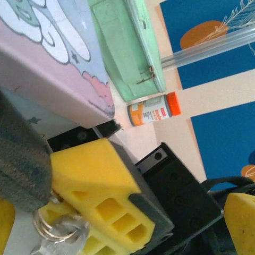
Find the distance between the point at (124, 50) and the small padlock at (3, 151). 33.7 centimetres
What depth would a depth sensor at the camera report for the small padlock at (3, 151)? 4.9 centimetres
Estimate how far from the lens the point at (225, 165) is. 69.1 centimetres
